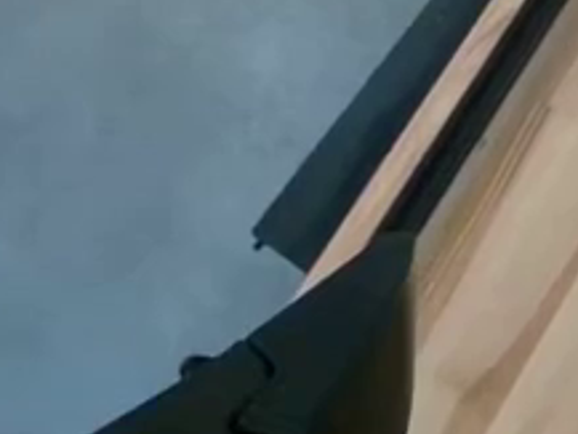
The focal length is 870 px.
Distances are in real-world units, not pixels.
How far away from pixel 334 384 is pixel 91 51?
5.557 feet

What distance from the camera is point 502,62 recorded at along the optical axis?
0.54 m

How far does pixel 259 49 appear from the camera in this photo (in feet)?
5.22

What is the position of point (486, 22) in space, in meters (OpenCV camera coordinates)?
(0.128, -0.127, 0.547)

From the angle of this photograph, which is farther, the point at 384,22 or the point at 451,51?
the point at 384,22

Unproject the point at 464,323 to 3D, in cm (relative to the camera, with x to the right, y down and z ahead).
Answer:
(10.5, 6.4, 51.2)

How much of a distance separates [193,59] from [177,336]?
49.5 centimetres

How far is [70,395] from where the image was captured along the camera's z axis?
5.010ft

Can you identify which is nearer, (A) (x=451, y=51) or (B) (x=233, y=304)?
(A) (x=451, y=51)

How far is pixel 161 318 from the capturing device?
1.51m

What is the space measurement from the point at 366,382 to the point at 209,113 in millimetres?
1530

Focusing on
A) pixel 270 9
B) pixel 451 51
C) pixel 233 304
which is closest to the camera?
pixel 451 51

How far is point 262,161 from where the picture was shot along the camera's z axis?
1.53 meters

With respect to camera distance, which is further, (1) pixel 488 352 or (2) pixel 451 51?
(2) pixel 451 51

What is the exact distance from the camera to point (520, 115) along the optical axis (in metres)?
0.53

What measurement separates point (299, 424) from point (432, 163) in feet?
1.58

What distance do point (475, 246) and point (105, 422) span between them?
1094mm

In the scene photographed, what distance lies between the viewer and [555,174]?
0.52m

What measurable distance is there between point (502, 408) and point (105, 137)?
1250 mm

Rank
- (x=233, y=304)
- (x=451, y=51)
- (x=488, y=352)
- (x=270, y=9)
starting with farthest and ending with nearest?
(x=270, y=9) → (x=233, y=304) → (x=451, y=51) → (x=488, y=352)

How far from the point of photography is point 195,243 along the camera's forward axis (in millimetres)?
1530

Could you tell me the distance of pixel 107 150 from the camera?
1628mm

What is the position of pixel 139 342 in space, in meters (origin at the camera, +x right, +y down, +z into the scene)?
(-0.230, 0.199, 1.515)
